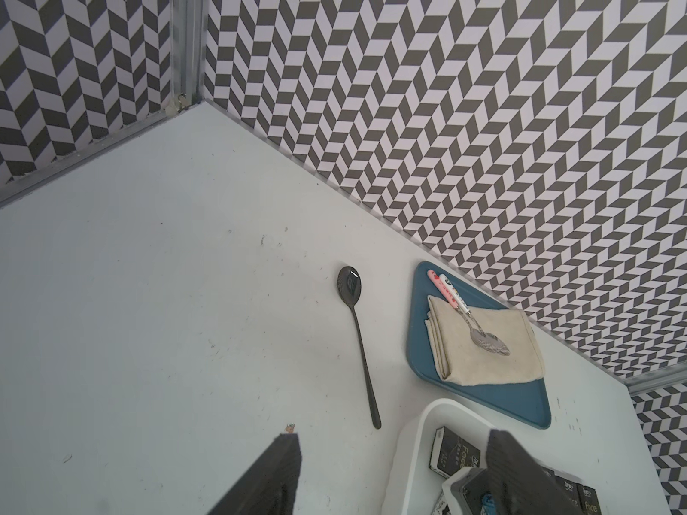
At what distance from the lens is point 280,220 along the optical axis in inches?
17.72

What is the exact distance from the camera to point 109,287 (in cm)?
31.9

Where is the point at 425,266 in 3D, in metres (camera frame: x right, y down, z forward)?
(0.159, 0.018, 0.534)

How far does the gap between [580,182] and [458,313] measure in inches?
11.34

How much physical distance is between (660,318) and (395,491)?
0.706 meters

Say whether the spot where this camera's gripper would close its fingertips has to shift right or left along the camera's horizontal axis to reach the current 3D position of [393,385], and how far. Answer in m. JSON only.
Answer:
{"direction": "right", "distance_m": 0.062}

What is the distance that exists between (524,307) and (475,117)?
43.2 cm

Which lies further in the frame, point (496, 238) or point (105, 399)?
point (496, 238)

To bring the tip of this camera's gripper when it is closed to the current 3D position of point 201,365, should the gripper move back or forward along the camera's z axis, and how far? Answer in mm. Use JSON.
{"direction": "forward", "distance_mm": 219}

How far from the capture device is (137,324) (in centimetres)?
30.9

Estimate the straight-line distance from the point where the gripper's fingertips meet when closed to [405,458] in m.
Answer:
0.274

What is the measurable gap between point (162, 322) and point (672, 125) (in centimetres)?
69.3

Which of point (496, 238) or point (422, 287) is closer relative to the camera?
point (422, 287)

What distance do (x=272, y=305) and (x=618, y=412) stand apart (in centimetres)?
81.8

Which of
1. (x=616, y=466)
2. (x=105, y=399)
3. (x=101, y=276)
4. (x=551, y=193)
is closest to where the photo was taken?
(x=105, y=399)

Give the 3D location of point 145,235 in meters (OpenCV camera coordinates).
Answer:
(-0.228, -0.022, 0.364)

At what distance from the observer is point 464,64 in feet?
1.293

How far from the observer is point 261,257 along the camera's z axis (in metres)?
0.412

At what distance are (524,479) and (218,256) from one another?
1.263 feet

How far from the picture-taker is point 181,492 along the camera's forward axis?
253 mm

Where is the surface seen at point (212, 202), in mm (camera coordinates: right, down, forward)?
(-178, -69, 424)

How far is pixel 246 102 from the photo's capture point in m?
0.521

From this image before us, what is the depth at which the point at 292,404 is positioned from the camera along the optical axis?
1.068ft

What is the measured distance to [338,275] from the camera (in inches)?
17.22

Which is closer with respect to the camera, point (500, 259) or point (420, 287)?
point (420, 287)

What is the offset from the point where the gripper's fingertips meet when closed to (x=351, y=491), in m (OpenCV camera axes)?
(-0.001, 0.182, 0.210)

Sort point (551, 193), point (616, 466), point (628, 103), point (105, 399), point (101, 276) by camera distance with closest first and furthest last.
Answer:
point (105, 399) < point (101, 276) < point (628, 103) < point (551, 193) < point (616, 466)
